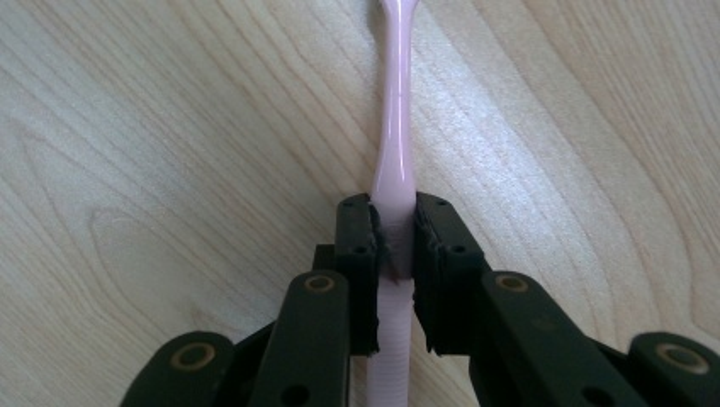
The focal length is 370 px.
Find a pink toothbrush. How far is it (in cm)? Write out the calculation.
Location: (394, 161)
Endpoints: (370, 202), (414, 204)
Span in pixels = √((414 - 370)² + (204 - 202)²) = 44 px
Physical span ≈ 1.1 cm
Distance from the camera = focal length × physical span / span in pixels = 370 × 1.1 / 44 = 9.3 cm
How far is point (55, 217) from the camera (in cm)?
11.0
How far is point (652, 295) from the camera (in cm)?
11.8
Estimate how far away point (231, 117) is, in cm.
10.5
